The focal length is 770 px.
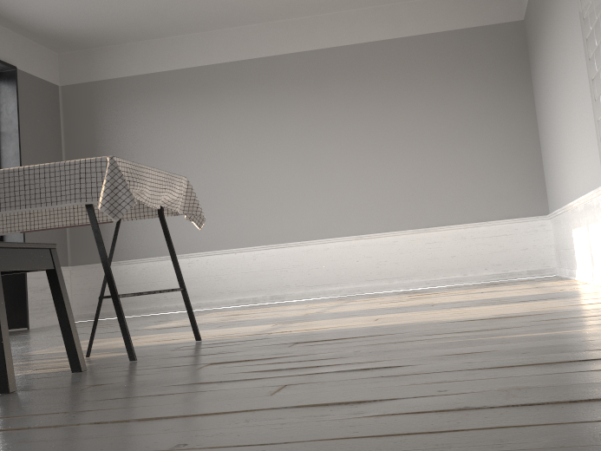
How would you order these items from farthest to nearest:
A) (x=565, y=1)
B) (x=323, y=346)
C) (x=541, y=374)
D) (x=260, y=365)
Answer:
(x=565, y=1) > (x=323, y=346) > (x=260, y=365) > (x=541, y=374)

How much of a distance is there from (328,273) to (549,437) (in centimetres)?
690

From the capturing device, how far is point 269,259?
8.13 meters

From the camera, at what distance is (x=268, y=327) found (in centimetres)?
415

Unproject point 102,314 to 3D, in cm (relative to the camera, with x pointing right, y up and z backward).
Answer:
(-211, -95, -849)

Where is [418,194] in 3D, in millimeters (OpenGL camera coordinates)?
(1212, 315, -7822)

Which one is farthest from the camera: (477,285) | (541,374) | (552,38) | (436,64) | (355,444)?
(436,64)

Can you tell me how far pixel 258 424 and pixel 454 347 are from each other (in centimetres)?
101

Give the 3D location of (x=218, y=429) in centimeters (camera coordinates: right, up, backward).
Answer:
(-15, -37, -142)

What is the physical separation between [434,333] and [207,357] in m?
0.82

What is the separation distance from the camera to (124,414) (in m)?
1.72

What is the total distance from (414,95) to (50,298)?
4.32 m

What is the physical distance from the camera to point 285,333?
357 cm

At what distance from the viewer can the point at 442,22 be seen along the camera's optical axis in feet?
25.7

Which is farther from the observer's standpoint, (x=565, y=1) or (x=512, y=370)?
(x=565, y=1)

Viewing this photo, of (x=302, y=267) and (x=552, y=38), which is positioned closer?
(x=552, y=38)

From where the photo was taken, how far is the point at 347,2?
25.6 feet

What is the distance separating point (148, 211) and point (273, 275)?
14.3 feet

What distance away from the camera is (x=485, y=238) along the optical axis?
765cm

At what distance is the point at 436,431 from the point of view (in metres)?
1.20

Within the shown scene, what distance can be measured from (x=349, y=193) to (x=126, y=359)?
200 inches

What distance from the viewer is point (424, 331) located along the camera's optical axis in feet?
9.50

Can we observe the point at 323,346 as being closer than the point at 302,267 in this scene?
Yes
